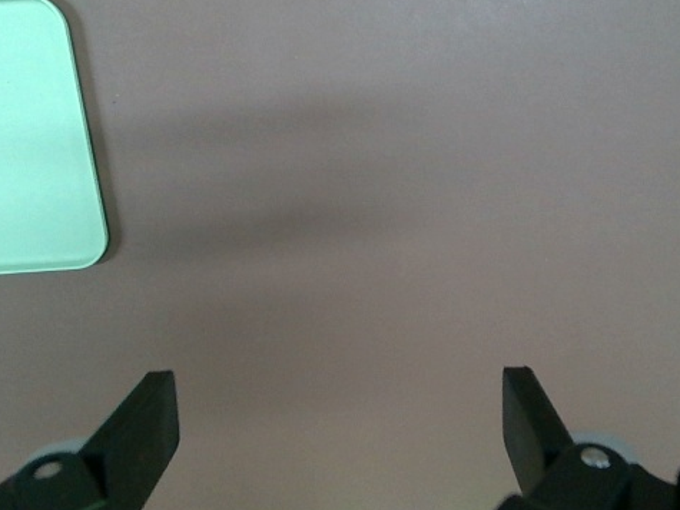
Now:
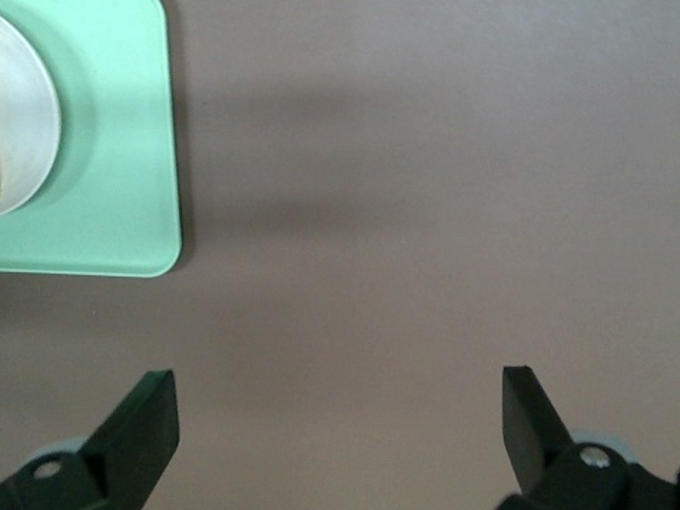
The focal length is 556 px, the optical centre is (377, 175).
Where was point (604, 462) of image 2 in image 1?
on the gripper
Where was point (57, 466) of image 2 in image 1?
on the gripper
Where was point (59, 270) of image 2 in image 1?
out of view
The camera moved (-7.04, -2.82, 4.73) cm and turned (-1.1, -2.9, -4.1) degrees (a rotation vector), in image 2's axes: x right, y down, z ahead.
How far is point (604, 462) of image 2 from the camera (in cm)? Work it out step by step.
In image 1: it moves with the camera, so can't triangulate
Depth by eye ≈ 10.1 cm
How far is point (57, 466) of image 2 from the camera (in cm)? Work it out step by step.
In image 1: it moves with the camera, so can't triangulate
Depth by eye ≈ 10.4 cm
